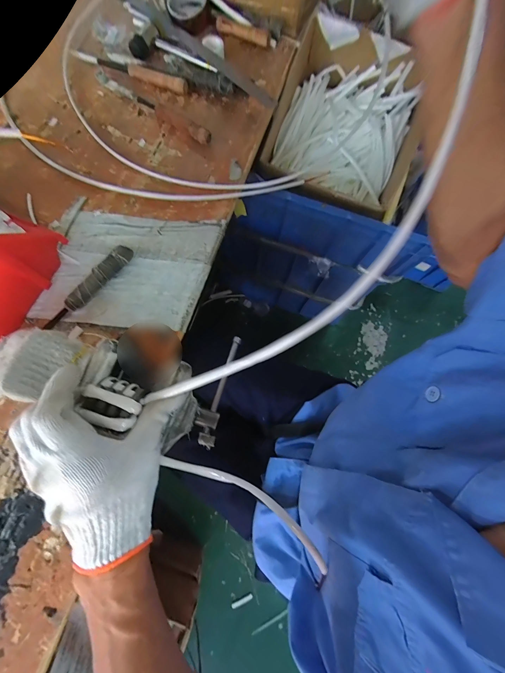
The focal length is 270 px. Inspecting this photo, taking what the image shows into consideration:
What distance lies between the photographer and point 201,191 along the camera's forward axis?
50.0cm

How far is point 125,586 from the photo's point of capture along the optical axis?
0.21 m

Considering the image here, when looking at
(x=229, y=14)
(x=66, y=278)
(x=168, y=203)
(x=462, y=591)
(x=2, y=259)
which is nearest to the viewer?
(x=462, y=591)

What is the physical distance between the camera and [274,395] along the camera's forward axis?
1.667 feet

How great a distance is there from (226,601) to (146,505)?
1143mm

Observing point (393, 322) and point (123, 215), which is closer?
point (123, 215)

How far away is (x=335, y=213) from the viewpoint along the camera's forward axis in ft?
2.07

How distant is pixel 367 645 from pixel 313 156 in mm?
986

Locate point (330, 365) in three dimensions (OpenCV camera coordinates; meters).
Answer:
(0.374, 0.140, 1.283)

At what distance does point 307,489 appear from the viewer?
0.38 meters

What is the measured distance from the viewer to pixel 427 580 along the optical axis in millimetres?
183

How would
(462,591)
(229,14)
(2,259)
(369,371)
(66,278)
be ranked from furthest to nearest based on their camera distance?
1. (369,371)
2. (229,14)
3. (66,278)
4. (2,259)
5. (462,591)

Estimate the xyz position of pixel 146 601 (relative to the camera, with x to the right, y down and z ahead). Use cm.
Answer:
(-8.5, 21.2, 21.5)

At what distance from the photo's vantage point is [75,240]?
0.46 metres

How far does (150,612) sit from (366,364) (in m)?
1.26

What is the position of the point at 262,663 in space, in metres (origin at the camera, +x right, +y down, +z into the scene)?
(0.035, 1.175, 0.965)

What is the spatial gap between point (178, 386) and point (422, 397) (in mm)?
281

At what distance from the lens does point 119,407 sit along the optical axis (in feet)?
0.79

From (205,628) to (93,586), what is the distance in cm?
113.5

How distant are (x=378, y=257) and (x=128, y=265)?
644 millimetres

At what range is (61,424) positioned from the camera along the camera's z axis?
0.665 ft

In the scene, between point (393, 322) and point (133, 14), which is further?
point (393, 322)

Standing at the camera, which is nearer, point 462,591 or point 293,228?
point 462,591
